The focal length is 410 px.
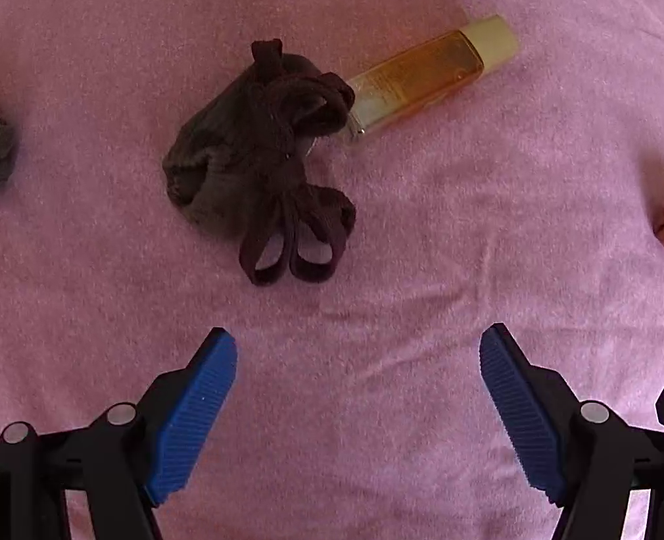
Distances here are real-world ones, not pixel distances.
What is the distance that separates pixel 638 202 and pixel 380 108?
0.682ft

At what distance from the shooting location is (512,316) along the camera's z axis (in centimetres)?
20.9

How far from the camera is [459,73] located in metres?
0.179

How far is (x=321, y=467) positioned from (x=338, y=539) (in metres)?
0.052

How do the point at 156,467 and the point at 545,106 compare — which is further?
the point at 545,106

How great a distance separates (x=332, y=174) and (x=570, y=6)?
0.236 m

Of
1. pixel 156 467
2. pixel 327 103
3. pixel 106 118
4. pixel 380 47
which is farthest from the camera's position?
pixel 380 47

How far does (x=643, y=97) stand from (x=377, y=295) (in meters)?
0.273

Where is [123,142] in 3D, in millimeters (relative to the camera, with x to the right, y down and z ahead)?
(-106, -61, 176)

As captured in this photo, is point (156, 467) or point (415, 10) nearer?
point (156, 467)

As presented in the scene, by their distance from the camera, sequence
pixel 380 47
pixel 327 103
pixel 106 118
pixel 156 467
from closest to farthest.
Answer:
pixel 156 467
pixel 327 103
pixel 106 118
pixel 380 47

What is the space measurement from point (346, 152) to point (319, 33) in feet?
0.229

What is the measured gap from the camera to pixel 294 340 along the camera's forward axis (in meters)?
0.191

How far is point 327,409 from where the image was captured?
193 millimetres

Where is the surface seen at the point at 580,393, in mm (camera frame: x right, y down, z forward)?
(158, 85, 219)

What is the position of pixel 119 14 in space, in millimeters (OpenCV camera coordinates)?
(-124, -140, 171)

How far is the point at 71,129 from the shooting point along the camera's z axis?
172 mm

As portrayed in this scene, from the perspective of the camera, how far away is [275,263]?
174 mm

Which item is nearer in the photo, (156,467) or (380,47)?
(156,467)

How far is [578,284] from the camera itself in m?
0.217

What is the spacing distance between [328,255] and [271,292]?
32 millimetres

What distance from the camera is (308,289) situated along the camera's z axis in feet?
0.628

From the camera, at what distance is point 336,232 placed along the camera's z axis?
0.174 m
